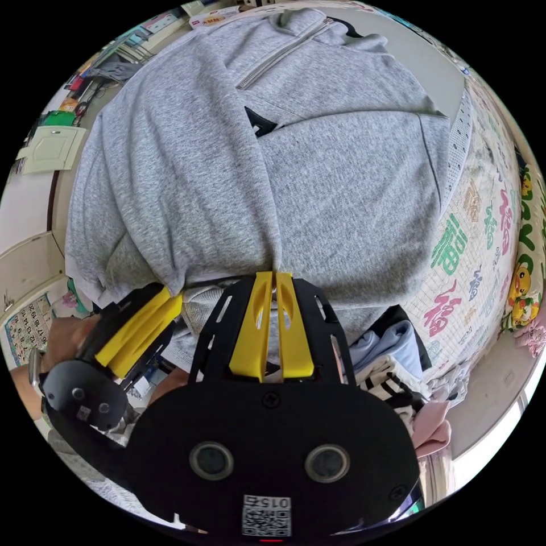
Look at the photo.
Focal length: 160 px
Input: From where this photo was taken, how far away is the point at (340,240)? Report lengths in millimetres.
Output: 188
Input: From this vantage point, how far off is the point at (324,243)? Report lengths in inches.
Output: 7
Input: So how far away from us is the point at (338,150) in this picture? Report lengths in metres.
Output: 0.15
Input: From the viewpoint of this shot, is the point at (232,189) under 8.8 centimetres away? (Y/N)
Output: N
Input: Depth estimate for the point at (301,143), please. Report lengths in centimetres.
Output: 15
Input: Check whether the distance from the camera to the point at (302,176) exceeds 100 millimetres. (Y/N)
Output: Y
